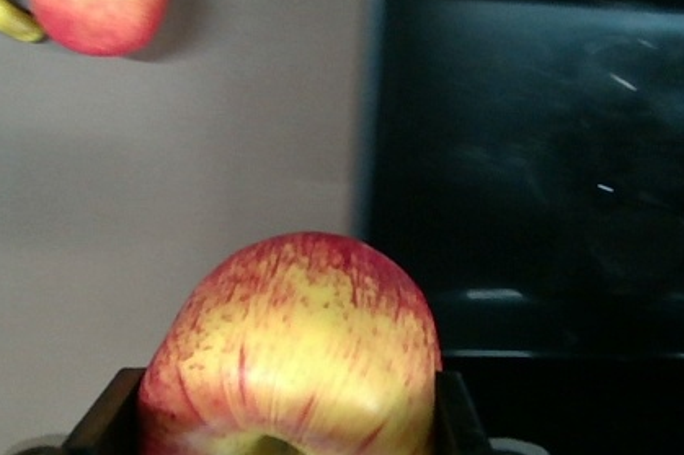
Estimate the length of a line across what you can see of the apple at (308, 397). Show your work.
Physical span ≈ 6.4 cm
Opposite edges: (139, 397), (433, 397)
Apparent span = 433 - 139 = 294 px
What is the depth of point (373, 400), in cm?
12.6
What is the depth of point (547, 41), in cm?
41.5
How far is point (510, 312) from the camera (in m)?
0.464
